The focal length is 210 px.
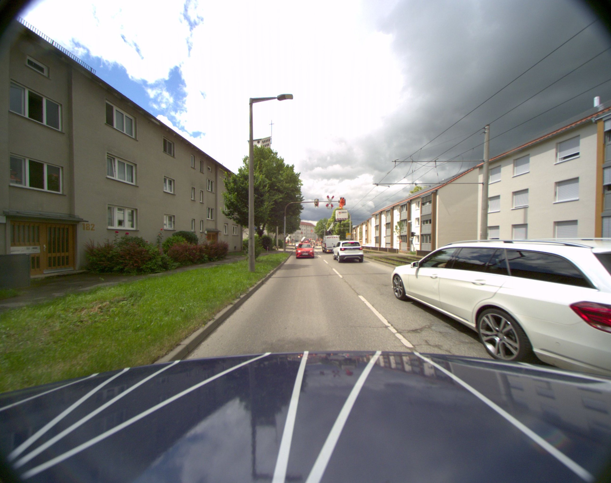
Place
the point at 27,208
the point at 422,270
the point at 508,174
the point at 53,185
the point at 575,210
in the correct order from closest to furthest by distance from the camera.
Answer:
1. the point at 422,270
2. the point at 27,208
3. the point at 53,185
4. the point at 575,210
5. the point at 508,174

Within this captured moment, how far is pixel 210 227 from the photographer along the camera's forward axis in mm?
20617

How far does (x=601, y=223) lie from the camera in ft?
38.8

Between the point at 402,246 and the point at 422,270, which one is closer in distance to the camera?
the point at 422,270

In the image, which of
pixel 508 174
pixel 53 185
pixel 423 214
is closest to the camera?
pixel 53 185

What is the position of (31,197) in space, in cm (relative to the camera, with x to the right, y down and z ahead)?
(-1052, -176, 820)

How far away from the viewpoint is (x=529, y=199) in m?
16.2

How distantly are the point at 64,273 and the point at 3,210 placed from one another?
9.86 feet

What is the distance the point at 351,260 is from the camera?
17518 millimetres

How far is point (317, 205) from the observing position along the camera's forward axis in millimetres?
23882

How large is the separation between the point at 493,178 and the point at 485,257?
74.4ft

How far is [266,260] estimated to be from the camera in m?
14.7

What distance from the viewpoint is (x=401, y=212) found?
37427mm

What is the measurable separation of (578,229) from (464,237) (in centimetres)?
1458

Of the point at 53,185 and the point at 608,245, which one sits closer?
the point at 53,185

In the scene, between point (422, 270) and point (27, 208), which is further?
point (27, 208)

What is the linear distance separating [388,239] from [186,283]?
41.9 metres

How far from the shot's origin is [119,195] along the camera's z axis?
11.4 metres

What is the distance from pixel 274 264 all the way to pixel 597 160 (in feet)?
63.7

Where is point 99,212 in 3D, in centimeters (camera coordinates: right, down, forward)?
(-1005, -153, 1042)

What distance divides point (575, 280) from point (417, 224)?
1357 inches

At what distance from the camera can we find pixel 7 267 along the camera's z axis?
644 cm

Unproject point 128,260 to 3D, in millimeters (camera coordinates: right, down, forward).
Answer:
(-7808, 707, 9417)
